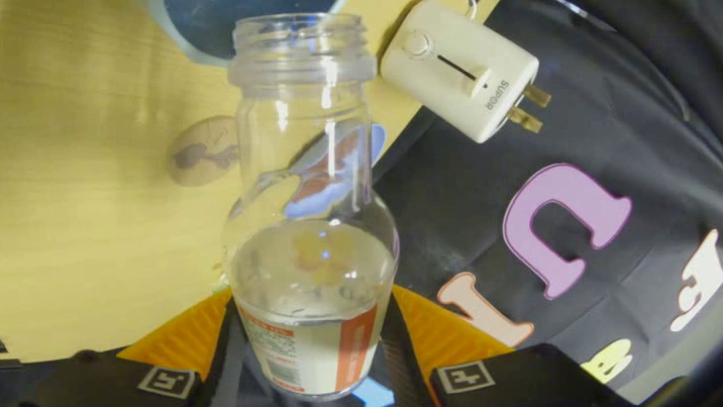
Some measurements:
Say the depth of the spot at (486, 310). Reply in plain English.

The z-distance from the camera to the spot at (486, 310) is 79.0 cm.

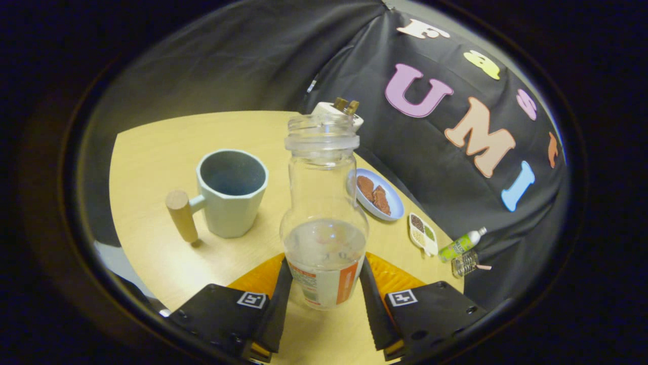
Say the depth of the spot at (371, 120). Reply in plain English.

The z-distance from the camera to the spot at (371, 120) is 79.1 cm.

